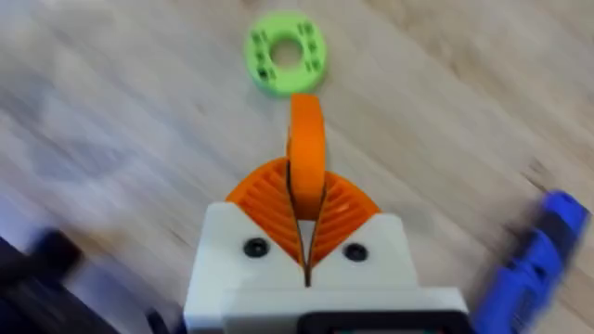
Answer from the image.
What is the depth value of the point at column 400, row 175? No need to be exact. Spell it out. sixteen inches
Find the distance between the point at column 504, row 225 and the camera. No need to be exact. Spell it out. fifteen inches
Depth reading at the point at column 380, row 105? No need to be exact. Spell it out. sixteen inches
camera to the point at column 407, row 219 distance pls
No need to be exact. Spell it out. fifteen inches
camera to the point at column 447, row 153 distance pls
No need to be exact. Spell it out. sixteen inches
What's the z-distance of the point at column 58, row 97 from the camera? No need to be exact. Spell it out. fifteen inches
